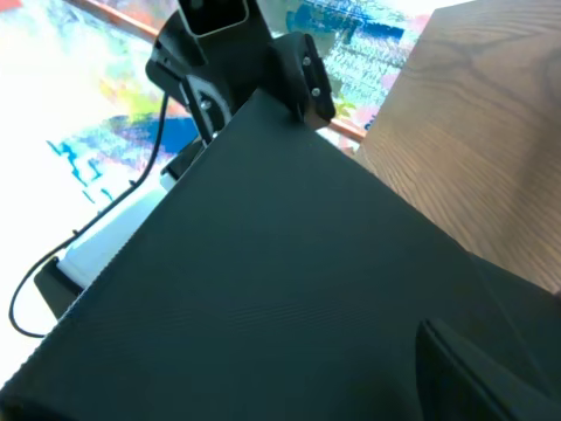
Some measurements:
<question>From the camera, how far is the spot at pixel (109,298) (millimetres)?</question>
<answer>79 millimeters</answer>
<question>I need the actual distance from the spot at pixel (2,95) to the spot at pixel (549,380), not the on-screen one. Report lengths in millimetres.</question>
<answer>1499 millimeters</answer>
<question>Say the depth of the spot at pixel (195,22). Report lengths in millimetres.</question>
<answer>257 millimeters</answer>
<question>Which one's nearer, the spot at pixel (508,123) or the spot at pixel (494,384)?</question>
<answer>the spot at pixel (494,384)</answer>
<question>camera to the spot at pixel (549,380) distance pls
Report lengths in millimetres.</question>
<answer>163 millimeters</answer>
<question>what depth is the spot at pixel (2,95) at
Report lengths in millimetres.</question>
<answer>1211 millimeters</answer>
